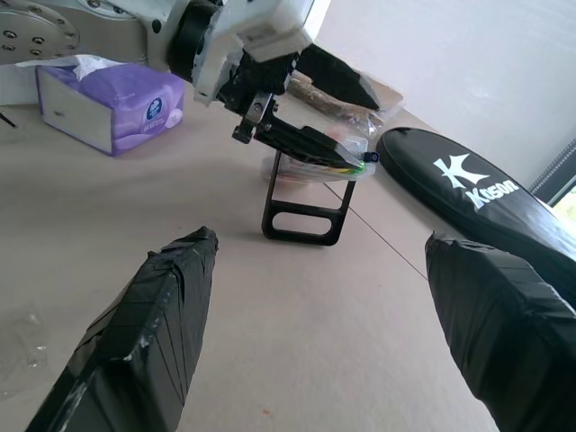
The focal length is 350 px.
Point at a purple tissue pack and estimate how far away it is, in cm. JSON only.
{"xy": [114, 108], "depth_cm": 33.1}
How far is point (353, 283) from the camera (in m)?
0.332
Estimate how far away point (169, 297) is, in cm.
6.6
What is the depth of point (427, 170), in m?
0.480
